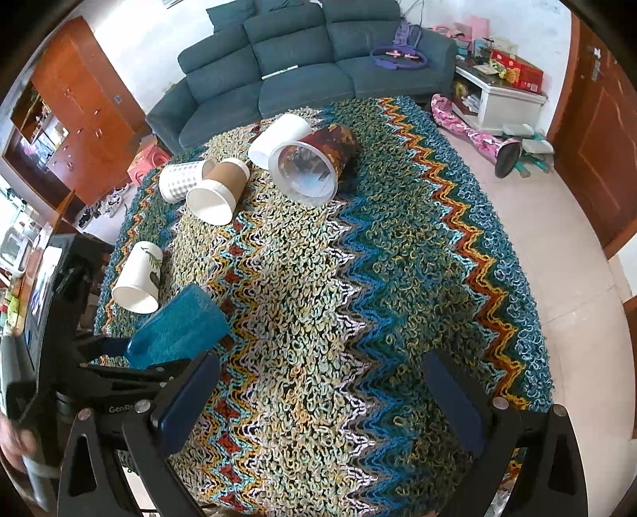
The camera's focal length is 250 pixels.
Next: depth of the cloth @ (378, 278) minus depth of the blue cup @ (179, 327). (in mm) Just the number. Answer: 55
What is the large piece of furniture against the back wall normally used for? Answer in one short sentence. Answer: It is a sofa, used for sitting on.
So how far away from us is the plain white cup @ (278, 137) in this picture? (in mm) Just the number. Answer: 305
I want to know how far the white paper cup @ (137, 278) is from the camera. (in mm) Just the number. Answer: 239
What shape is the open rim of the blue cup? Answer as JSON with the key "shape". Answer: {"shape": "round"}
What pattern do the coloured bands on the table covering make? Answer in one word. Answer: Zigzag
200 millimetres: is the brown-sleeved cup @ (217, 191) farther than that from the camera? Answer yes or no. Answer: Yes.
